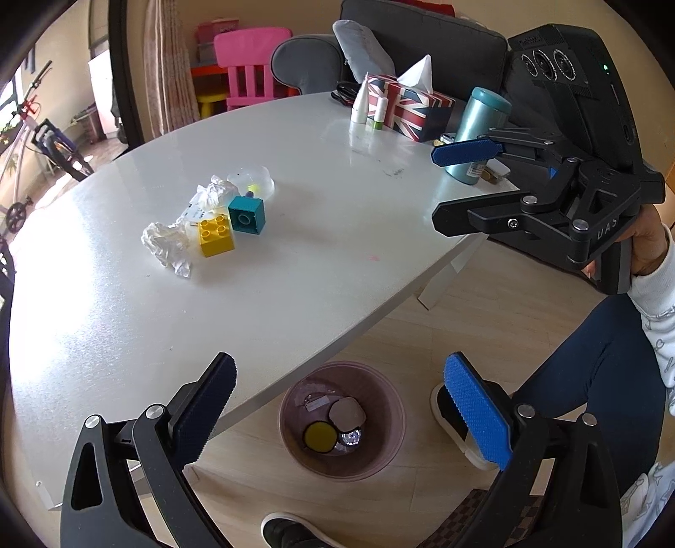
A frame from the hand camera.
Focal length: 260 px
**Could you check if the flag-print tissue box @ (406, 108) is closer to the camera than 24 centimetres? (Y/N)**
N

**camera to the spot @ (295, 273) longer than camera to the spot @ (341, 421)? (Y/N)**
N

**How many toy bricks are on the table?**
There are two toy bricks on the table.

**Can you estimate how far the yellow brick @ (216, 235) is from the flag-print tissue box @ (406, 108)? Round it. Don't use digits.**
forty-one centimetres

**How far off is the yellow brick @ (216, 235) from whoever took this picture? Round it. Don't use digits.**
twenty-two centimetres

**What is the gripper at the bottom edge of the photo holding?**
Nothing, it's empty

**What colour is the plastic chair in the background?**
Pink

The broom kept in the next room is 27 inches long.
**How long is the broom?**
27 inches

